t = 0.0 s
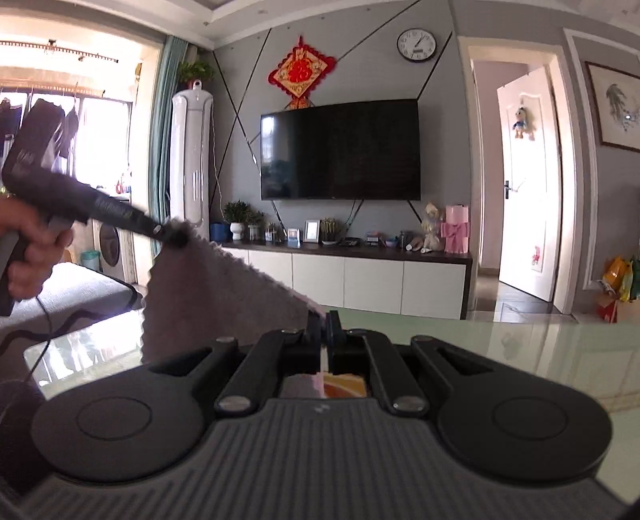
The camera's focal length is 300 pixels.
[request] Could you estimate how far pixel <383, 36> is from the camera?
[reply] 184 centimeters
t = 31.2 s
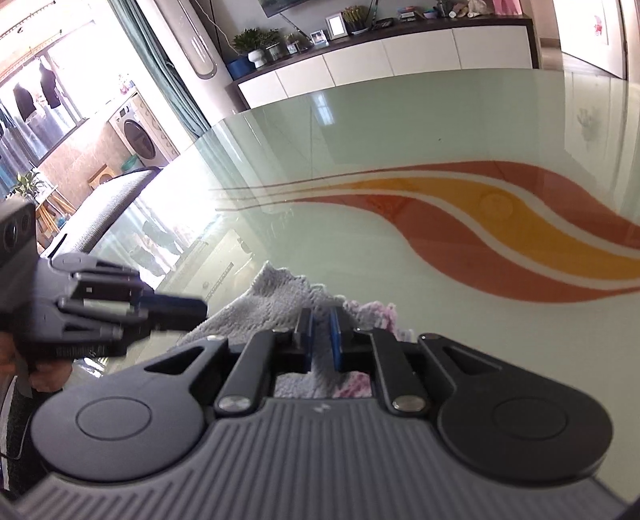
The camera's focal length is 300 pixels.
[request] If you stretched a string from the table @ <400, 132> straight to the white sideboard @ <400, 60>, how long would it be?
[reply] 138 centimeters
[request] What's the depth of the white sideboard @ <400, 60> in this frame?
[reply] 131 centimeters
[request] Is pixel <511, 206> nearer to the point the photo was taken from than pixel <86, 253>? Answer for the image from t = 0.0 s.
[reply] Yes
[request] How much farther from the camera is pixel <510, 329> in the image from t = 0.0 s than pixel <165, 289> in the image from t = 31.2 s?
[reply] 30 centimeters
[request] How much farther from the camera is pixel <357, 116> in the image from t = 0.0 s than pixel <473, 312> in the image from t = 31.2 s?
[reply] 181 centimeters
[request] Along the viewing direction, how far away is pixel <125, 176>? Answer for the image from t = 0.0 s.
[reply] 270 centimeters
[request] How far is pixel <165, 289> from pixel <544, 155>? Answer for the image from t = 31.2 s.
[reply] 39 centimeters
